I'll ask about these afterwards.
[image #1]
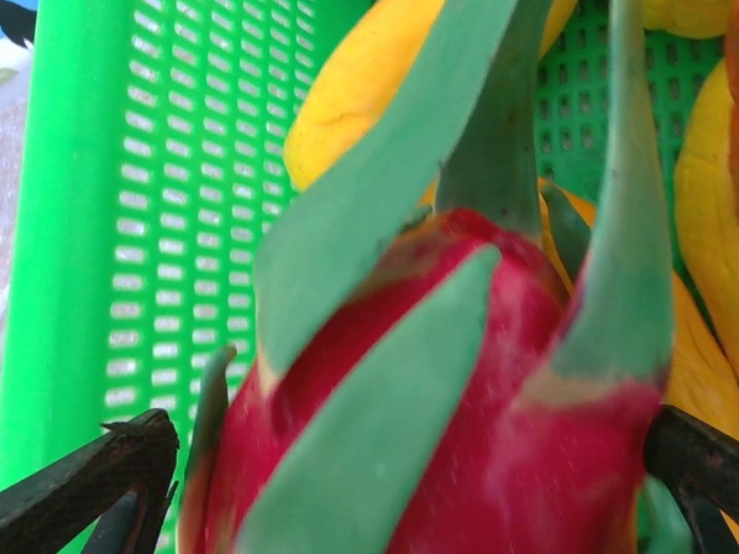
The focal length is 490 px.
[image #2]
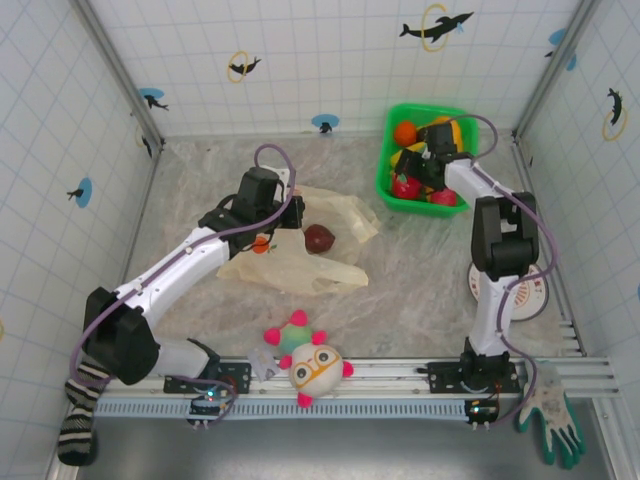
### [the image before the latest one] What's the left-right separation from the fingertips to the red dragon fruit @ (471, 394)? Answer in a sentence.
For the fingers to line up with the red dragon fruit @ (471, 394), the hand should shift 0.8 cm to the right.

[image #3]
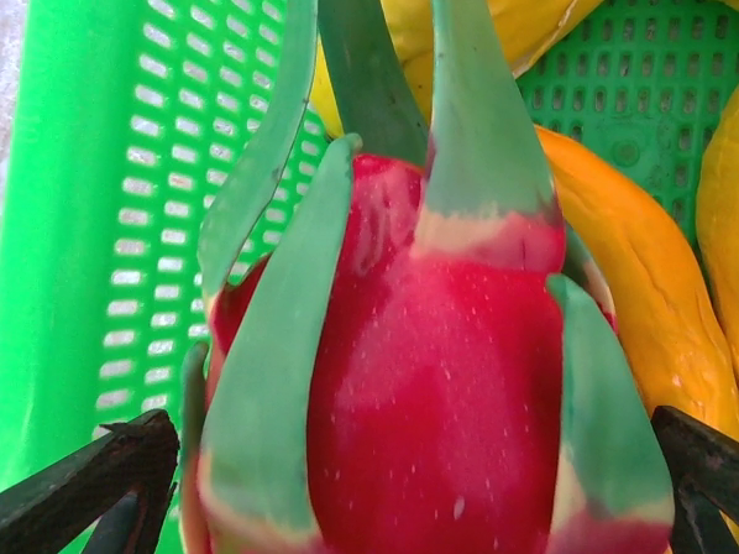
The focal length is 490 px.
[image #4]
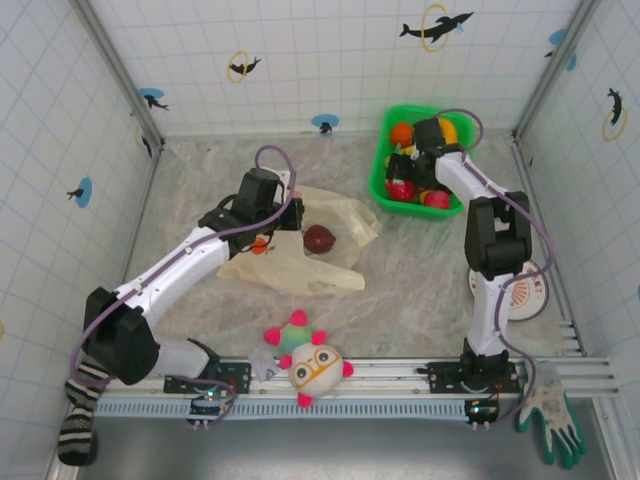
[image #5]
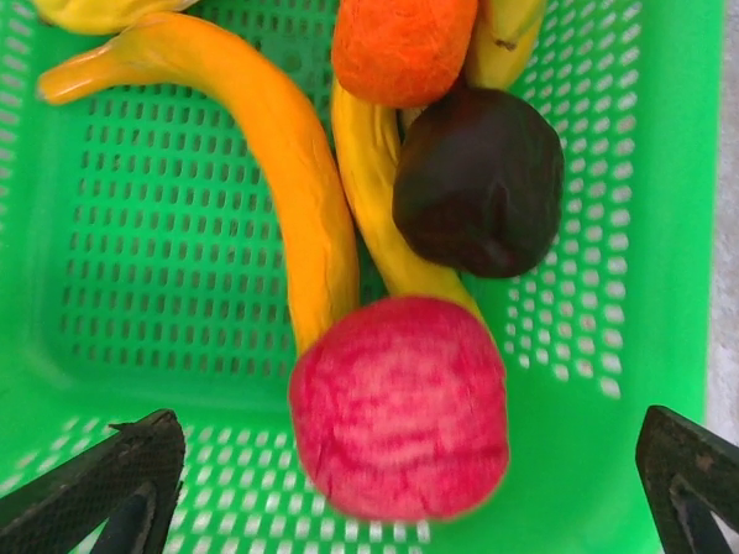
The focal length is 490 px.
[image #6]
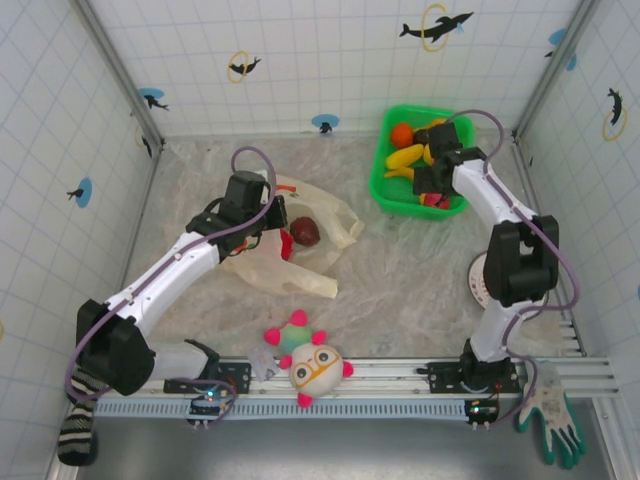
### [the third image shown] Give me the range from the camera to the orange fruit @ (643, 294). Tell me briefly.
The orange fruit @ (643, 294) is at a depth of 12.2 cm.

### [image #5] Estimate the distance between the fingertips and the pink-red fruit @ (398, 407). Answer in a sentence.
The Euclidean distance from the gripper fingertips to the pink-red fruit @ (398, 407) is 3.0 cm.

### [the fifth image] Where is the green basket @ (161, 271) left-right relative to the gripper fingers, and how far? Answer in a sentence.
The side offset from the fingertips to the green basket @ (161, 271) works out to 10.5 cm to the left.

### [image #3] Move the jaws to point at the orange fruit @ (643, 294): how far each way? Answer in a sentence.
The alignment correction needed for the orange fruit @ (643, 294) in the gripper's own frame is 5.9 cm to the right and 1.1 cm up.

